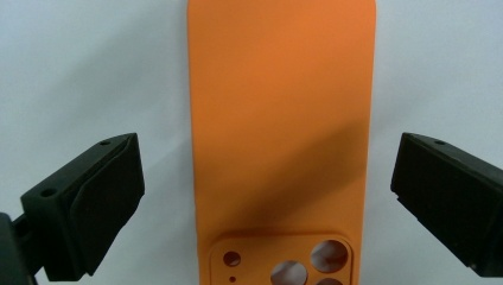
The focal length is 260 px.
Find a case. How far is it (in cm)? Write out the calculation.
Location: (282, 119)
Edges: (193, 142), (367, 142)
Size in pixels = 367 − 193 = 174 px
True size ≈ 7.4 cm
Depth = focal length × true size / size in pixels = 260 × 7.4 / 174 = 11.1 cm
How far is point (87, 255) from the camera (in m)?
0.062
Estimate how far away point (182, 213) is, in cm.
12.6
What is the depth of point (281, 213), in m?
0.115
